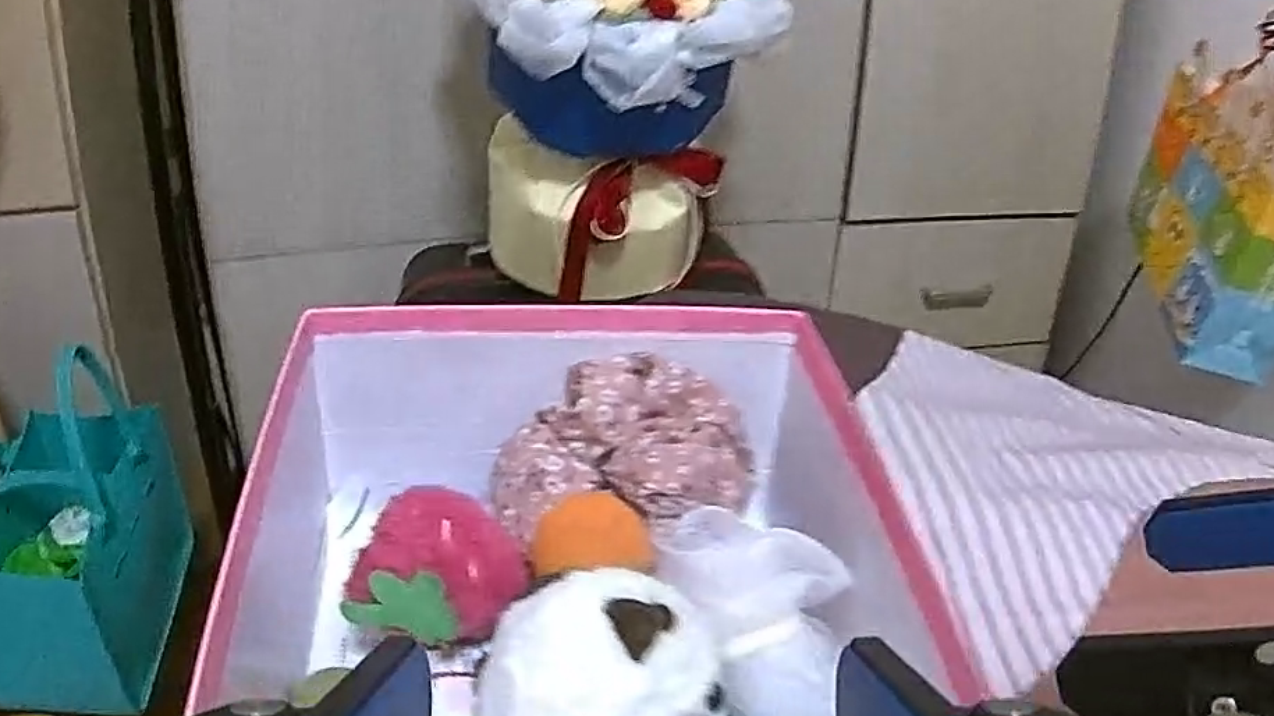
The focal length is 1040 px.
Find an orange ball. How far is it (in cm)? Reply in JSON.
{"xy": [589, 535], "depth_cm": 34.6}
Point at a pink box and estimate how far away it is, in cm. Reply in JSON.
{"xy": [272, 446], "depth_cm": 34.1}
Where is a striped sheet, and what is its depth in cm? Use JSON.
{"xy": [1015, 446], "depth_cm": 54.7}
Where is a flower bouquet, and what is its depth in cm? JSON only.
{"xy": [625, 3], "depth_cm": 71.8}
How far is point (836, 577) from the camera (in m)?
0.352
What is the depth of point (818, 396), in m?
0.395
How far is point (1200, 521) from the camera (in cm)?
21.9
